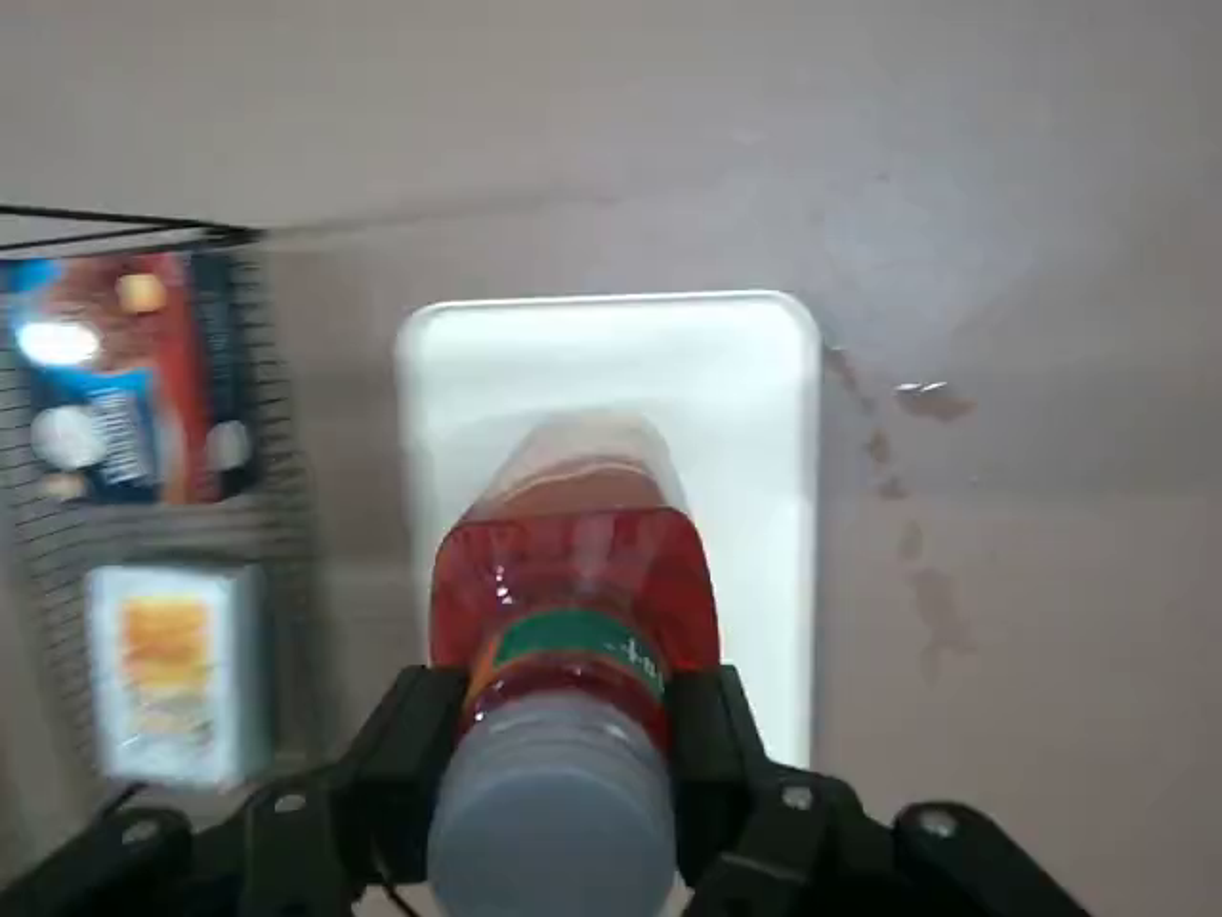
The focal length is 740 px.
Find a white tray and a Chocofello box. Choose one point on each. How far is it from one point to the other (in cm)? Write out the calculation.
White tray: at (718, 367), depth ≈ 46.2 cm
Chocofello box: at (104, 329), depth ≈ 43.3 cm
Gap across the image ≈ 36.8 cm
Depth gap = 46.2 - 43.3 = 2.9 cm
Distance = √(gap across the image² + depth gap²) = √(36.8² + 2.9²) = 36.9 cm
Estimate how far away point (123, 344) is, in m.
0.435
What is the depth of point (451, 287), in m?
0.467
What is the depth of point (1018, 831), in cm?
51.0
